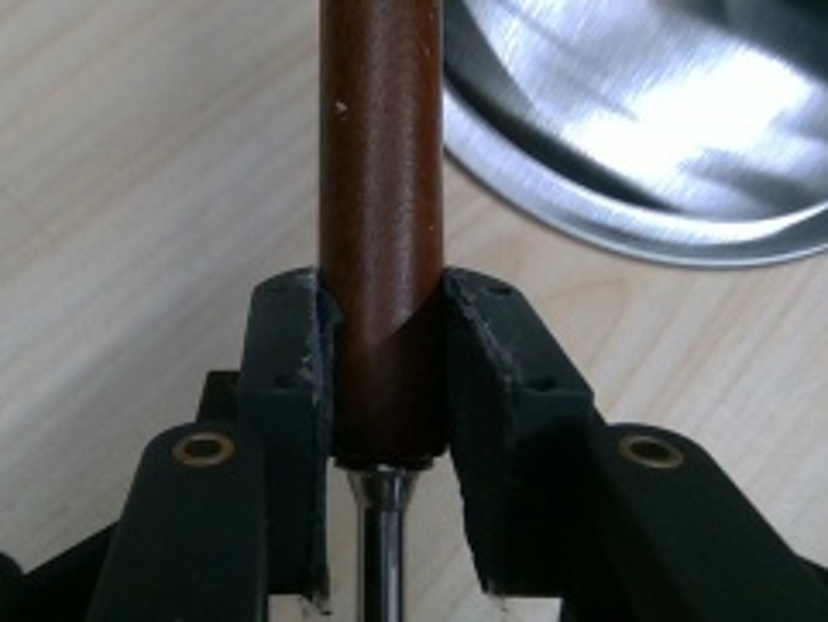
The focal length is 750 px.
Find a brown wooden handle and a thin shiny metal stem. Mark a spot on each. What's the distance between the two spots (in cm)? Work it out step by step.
Brown wooden handle: at (372, 407), depth ≈ 9.3 cm
Thin shiny metal stem: at (383, 482), depth ≈ 9.2 cm
Gap across the image ≈ 0.9 cm
Depth gap = 9.3 - 9.2 = 0.1 cm
Total distance = √(gap across the image² + depth gap²) = √(0.9² + 0.1²) = 0.9 cm
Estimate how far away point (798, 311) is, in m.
0.155
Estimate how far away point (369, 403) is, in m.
0.093
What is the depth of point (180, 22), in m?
0.164
